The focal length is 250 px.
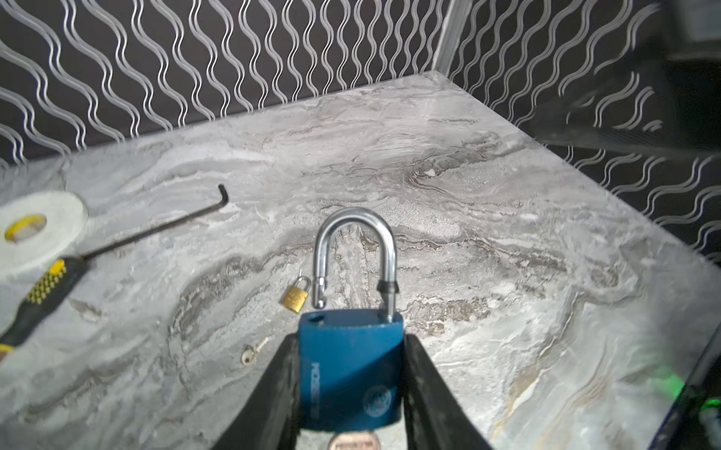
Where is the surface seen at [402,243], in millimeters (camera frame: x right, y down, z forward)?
(72, 45, 379)

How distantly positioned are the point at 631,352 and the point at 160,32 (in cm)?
80.9

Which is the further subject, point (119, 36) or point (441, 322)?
point (119, 36)

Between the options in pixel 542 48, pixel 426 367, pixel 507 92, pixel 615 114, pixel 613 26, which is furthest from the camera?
pixel 507 92

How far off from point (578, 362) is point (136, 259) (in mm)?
564

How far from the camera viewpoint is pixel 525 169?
50.5 centimetres

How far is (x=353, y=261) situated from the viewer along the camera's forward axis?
0.355m

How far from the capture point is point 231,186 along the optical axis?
1.364ft

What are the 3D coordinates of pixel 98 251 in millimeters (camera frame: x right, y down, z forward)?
(-332, 50, 327)

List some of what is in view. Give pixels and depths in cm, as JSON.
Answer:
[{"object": "long bent hex wrench", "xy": [156, 230], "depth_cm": 35.4}, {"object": "small loose key", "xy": [254, 351], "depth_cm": 27.9}, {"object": "small brass padlock", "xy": [295, 298], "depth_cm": 30.7}, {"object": "tabletop", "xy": [507, 273], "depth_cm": 36.4}, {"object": "blue padlock", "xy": [351, 374], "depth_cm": 8.4}, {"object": "white tape roll", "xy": [58, 218], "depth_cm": 34.4}]

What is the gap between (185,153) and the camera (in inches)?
17.73

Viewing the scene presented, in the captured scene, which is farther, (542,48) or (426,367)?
(542,48)

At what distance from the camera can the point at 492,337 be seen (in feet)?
1.018

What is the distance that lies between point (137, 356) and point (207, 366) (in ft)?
0.245

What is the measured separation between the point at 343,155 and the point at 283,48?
26.2 cm

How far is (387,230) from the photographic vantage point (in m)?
0.096

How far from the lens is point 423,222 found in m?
0.406

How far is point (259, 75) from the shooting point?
0.544 m
